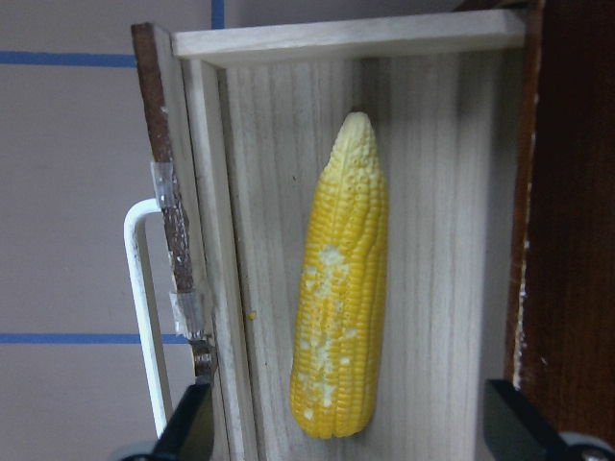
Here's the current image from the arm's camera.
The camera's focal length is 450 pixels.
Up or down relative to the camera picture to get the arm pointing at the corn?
up

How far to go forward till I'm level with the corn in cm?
7.8

